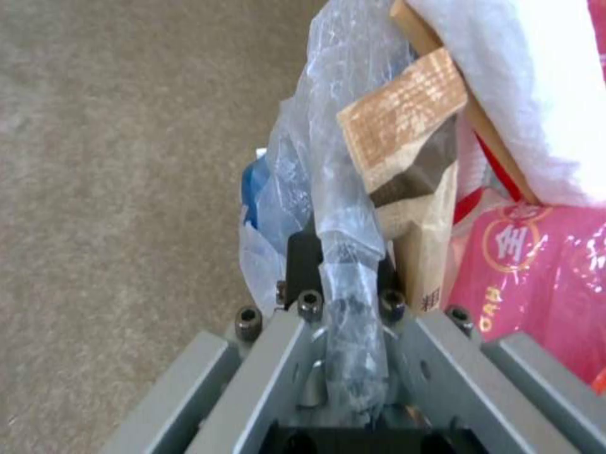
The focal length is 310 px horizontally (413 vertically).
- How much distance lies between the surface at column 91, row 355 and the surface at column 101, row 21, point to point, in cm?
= 32.9
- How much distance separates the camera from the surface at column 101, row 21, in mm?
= 411
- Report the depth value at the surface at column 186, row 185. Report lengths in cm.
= 38.3
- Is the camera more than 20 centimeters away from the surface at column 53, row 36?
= yes
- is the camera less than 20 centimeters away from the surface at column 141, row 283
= no
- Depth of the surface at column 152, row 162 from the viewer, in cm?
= 37.9
